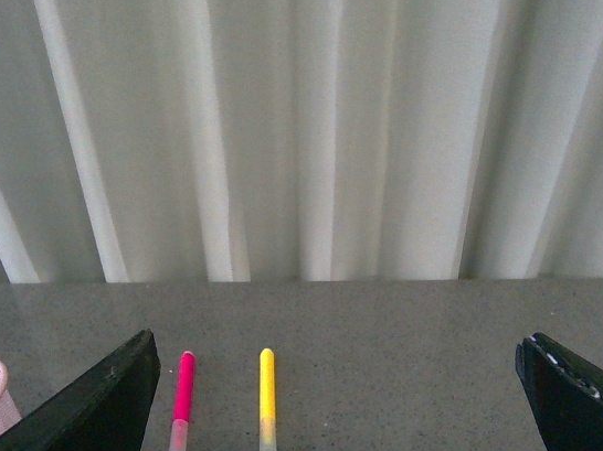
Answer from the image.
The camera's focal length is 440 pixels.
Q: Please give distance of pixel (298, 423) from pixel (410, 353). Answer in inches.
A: 6.5 inches
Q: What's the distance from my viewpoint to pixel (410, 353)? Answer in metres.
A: 0.509 metres
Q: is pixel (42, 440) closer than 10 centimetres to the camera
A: Yes
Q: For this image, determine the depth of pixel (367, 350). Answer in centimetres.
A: 51.3 centimetres
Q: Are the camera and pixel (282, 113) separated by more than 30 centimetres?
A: Yes
